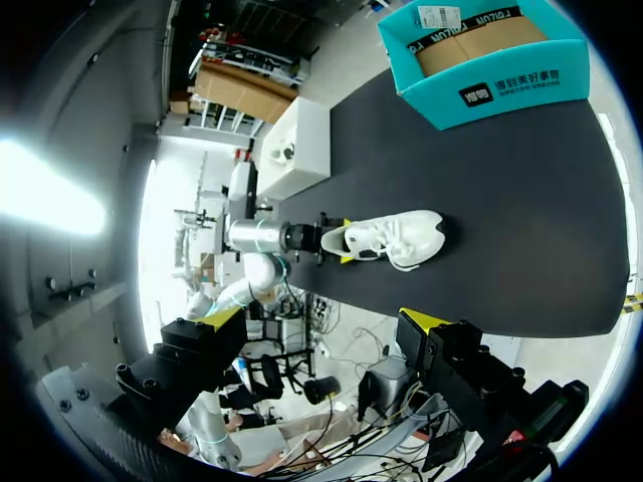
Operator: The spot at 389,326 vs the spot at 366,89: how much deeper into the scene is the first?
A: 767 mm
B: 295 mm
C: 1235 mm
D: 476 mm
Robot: A
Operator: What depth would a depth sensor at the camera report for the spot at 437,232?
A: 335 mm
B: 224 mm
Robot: A
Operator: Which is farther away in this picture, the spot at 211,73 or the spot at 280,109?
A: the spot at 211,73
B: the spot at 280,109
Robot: B
